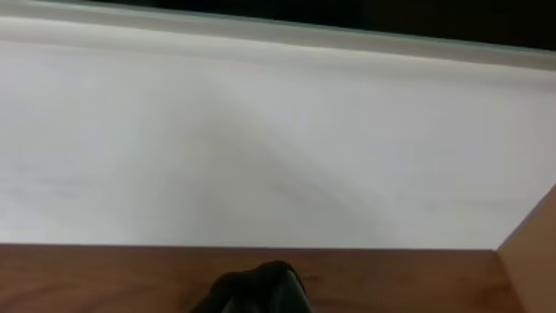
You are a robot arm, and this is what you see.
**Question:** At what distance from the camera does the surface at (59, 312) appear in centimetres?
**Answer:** about 63.9 cm

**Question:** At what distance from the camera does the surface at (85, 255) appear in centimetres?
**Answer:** about 70.4 cm

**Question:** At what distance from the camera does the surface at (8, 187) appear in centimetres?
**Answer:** about 60.7 cm

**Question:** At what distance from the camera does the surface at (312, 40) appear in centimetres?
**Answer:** about 52.7 cm

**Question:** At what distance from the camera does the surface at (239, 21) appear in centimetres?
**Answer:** about 52.2 cm

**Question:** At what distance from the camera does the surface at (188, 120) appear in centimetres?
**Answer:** about 56.6 cm

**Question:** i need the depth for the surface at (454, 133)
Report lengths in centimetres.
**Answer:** about 64.4 cm

